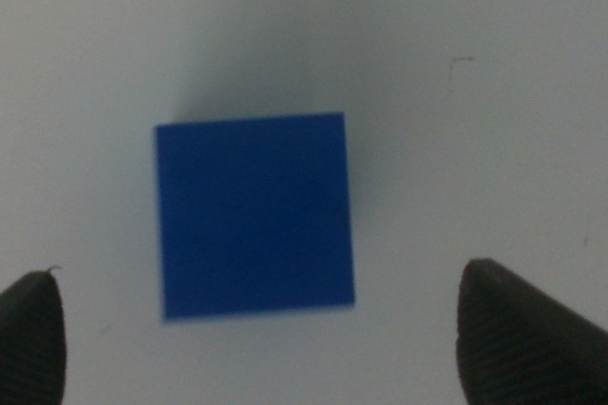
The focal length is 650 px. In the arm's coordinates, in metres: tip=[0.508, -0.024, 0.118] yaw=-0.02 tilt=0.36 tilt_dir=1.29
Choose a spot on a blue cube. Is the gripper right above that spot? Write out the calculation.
Blue cube: pixel (253, 218)
Going straight down, the gripper lands at: (237, 264)
Offset right in the picture ≈ 0.005 m
Offset up in the picture ≈ 0.012 m
Picture right, in the arm's axes = (cos(yaw), sin(yaw)) = (cos(-0.02), sin(-0.02)) = (1.000, -0.020)
Picture up, in the arm's axes = (-sin(yaw), cos(yaw)) = (0.020, 1.000)
Move = offset right × picture right + offset up × picture up = 0.005 × (1.000, -0.020) + 0.012 × (0.020, 1.000) = (0.005, 0.012) m
New position = tip + move = (0.508, -0.024) + (0.005, 0.012) = (0.513, -0.012) m
Length of the move = √(0.005² + 0.012²) = 0.013 m
Lined up (within 0.02 m)? 0.013 < 0.02, so yes
